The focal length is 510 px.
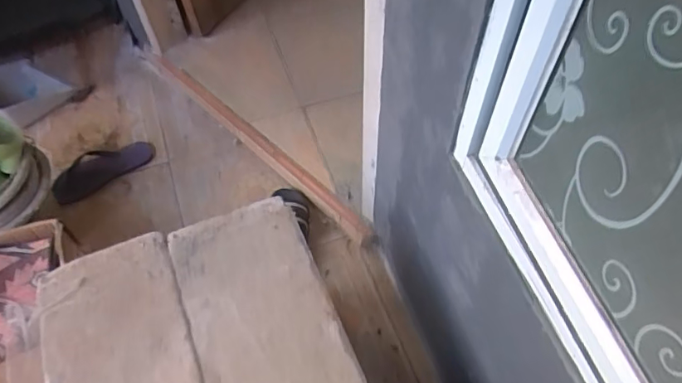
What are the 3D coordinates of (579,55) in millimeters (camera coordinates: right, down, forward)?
(196, -112, 416)

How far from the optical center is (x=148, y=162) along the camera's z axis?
4.652 feet

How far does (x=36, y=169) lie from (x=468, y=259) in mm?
1007

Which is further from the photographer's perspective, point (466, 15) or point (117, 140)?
point (117, 140)

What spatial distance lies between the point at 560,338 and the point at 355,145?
90.5 cm

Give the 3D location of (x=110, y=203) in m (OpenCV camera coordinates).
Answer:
(-0.614, 0.032, 1.351)

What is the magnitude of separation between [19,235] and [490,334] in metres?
0.963

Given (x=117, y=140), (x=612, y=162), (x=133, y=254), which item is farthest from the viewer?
(x=117, y=140)

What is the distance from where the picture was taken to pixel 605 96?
0.398 metres

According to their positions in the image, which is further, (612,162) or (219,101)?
(219,101)

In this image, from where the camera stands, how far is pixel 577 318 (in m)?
0.489

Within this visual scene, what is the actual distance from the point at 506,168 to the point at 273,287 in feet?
1.295

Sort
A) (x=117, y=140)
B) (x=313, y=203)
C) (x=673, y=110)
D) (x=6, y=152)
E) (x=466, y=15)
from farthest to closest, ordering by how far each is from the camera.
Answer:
(x=117, y=140), (x=313, y=203), (x=6, y=152), (x=466, y=15), (x=673, y=110)

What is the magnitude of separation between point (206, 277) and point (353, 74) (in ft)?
2.704

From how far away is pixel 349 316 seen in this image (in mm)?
1173

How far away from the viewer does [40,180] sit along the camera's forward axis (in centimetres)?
115.3

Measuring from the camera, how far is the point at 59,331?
73.9cm

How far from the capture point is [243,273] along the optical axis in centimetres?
78.9

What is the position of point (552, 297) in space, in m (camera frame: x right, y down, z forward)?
(0.219, 0.110, 0.525)

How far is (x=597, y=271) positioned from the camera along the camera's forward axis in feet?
1.511

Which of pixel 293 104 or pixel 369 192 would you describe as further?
pixel 293 104

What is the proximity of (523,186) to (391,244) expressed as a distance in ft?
2.074

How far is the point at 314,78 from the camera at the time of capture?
148.3 centimetres
